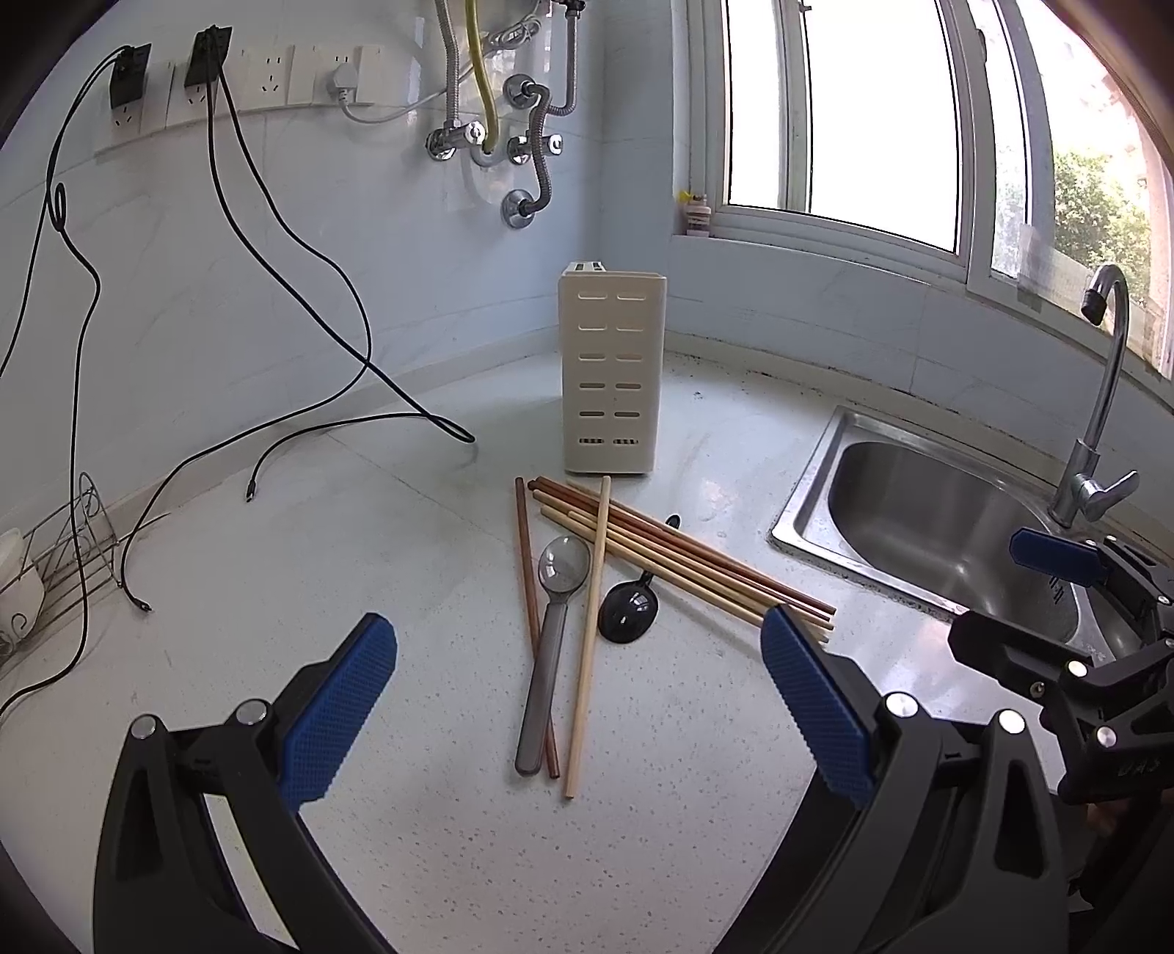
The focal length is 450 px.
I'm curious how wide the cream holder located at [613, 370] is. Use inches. 3.0in.
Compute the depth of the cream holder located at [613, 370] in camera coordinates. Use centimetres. 33.1cm.
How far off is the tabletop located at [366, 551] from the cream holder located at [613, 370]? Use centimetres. 22.6cm.
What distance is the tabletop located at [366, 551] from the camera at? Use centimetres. 29.7cm.
